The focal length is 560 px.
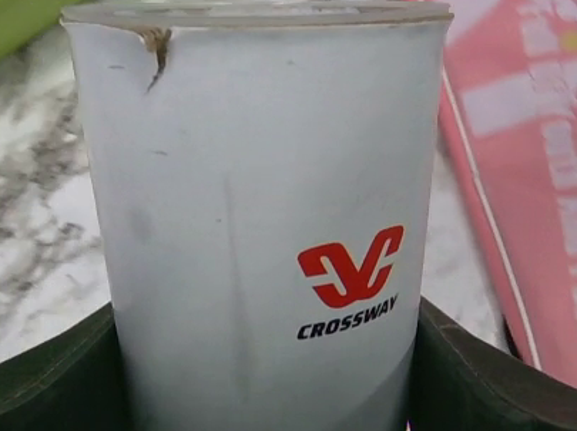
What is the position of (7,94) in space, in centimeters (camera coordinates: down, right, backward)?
(-7.5, -17.5, -35.2)

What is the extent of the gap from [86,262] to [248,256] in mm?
271

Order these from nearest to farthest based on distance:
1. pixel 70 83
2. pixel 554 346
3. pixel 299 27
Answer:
pixel 299 27, pixel 554 346, pixel 70 83

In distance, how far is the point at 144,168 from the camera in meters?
0.09

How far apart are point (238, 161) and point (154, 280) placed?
2.7cm

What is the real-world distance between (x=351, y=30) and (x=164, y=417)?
0.07 meters

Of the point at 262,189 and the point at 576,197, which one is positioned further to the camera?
the point at 576,197

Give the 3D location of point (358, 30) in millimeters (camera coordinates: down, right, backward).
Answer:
(-27, 10, -81)

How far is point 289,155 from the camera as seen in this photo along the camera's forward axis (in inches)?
3.26

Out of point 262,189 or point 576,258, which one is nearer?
point 262,189

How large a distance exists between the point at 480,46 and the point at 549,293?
5.92 inches

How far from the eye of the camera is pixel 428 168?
10.2cm

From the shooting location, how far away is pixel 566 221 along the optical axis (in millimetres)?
304

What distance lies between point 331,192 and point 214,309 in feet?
0.09

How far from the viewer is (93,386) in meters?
0.11

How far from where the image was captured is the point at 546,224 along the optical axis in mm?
308

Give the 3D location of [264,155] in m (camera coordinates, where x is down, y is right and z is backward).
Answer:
(-0.009, -0.004, -0.083)

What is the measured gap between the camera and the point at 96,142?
0.321ft

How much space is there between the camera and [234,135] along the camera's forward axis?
8.2cm

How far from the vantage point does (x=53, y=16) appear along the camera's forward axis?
1.139ft

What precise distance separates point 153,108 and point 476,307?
28.4 centimetres

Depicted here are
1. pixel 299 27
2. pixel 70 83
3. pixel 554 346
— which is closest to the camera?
pixel 299 27
